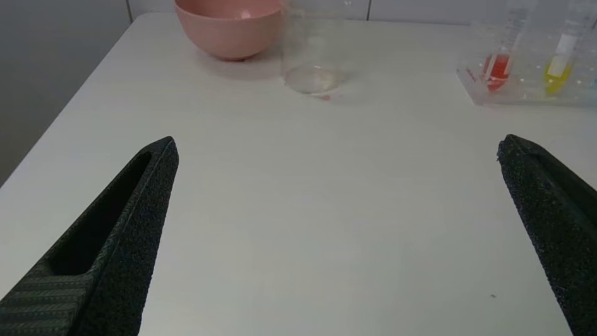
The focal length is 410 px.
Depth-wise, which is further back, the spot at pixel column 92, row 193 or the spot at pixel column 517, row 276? The spot at pixel column 92, row 193 is farther.
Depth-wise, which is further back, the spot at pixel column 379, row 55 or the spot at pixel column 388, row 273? The spot at pixel column 379, row 55 is farther.
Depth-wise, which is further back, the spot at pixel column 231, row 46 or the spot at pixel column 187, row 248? The spot at pixel column 231, row 46 is farther.
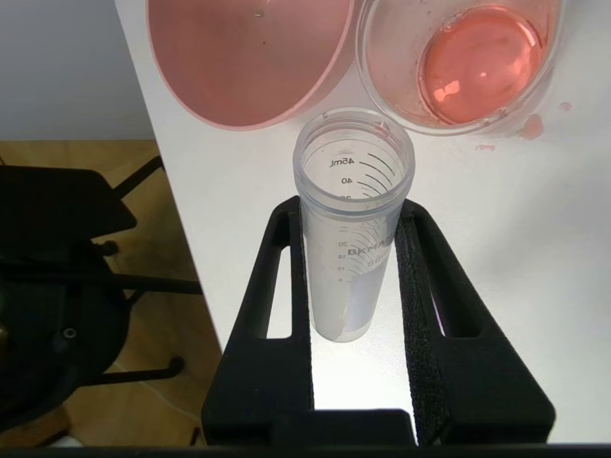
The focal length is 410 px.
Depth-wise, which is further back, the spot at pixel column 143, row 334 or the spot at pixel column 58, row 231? The spot at pixel column 143, row 334 is farther.
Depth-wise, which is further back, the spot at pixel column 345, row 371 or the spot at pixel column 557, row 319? The spot at pixel column 345, row 371 is farther.
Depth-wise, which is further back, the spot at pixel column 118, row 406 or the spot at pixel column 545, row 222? The spot at pixel column 118, row 406 is farther.
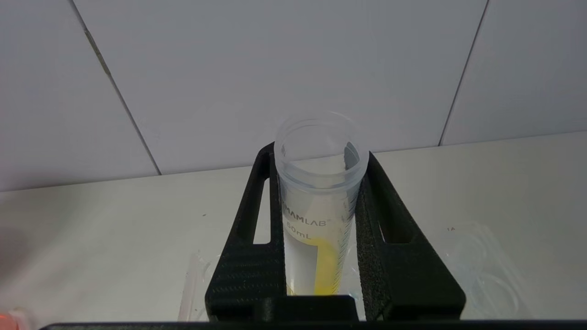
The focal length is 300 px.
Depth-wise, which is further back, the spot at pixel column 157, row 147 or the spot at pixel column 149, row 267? The spot at pixel column 157, row 147 is farther.
